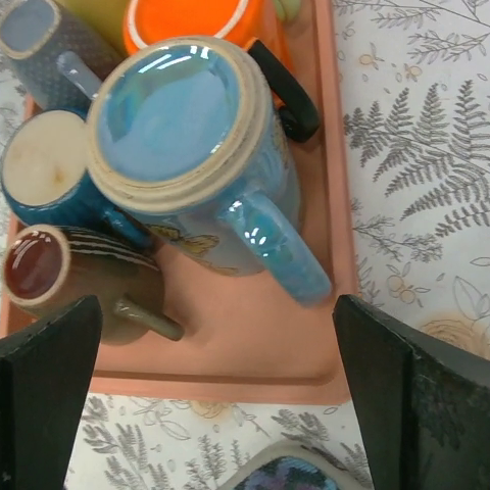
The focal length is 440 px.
With x growing to the right, is centre_x minus the blue mug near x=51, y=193's x greater than zero?
yes
To pan the camera from the blue mug toward the handle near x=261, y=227, which way should it not turn, right or left?
left
If the gripper is at the image centre, which way, left or right, must it move in the image to get away from the brown cup?
right
Suppose a robot labels objects in order along a horizontal pass, and the handle gets a later label than the brown cup. Did it start at the left or right?
left
